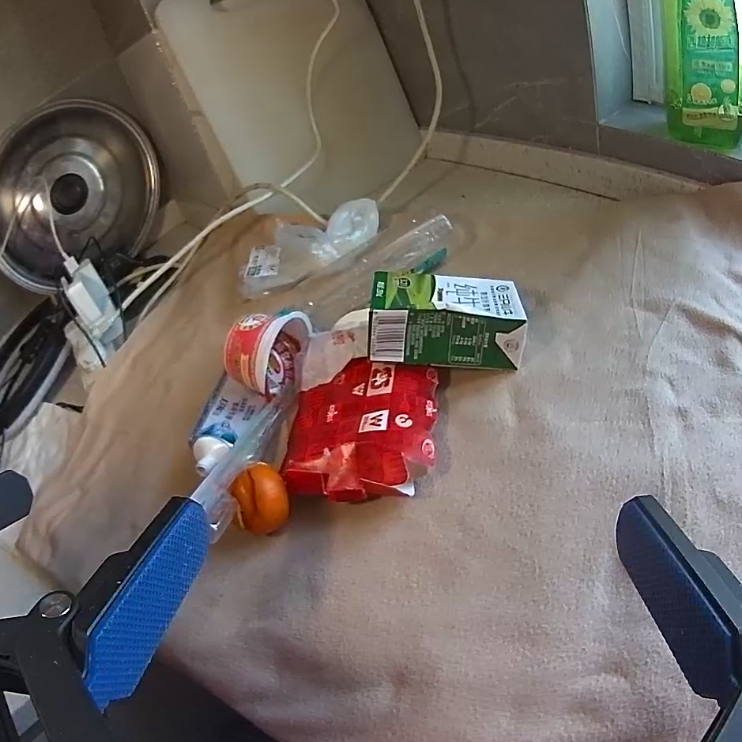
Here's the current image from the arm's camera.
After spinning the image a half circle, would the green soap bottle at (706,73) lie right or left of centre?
Left
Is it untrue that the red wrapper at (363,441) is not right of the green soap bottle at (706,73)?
No
